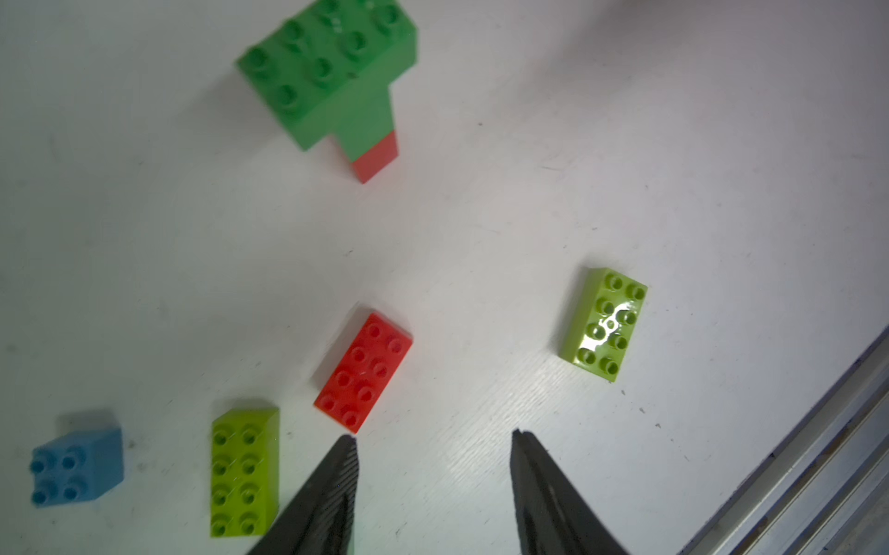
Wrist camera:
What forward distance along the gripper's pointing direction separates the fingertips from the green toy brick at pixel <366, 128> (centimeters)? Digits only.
10.5
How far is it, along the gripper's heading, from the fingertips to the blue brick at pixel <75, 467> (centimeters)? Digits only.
4.7
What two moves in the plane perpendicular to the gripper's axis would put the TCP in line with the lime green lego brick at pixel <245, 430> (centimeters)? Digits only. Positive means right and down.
[-11.3, 7.0]
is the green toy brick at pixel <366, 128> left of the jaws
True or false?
true
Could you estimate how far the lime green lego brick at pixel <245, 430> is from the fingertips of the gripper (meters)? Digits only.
0.146
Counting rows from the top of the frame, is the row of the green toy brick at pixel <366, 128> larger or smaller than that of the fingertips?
smaller
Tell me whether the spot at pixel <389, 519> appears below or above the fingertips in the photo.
below
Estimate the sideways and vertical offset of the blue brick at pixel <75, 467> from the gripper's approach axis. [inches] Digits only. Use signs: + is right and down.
[-8.0, 3.2]
